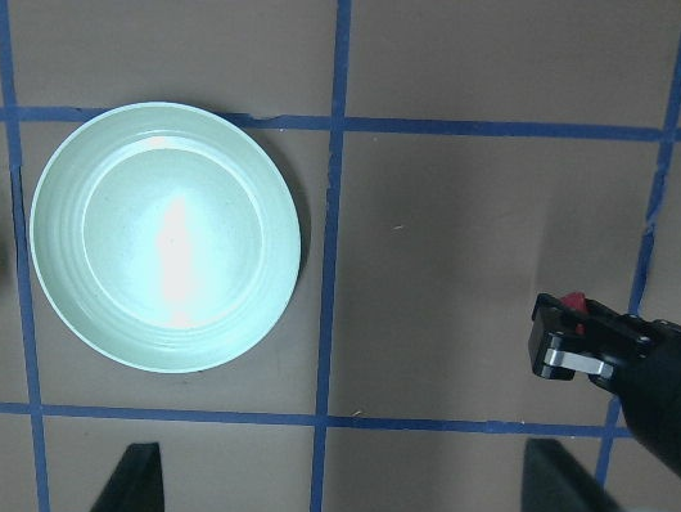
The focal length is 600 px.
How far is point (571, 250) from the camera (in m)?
0.455
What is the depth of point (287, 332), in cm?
47.8
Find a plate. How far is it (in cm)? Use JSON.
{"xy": [166, 228], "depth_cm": 45.1}
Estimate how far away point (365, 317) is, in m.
0.473
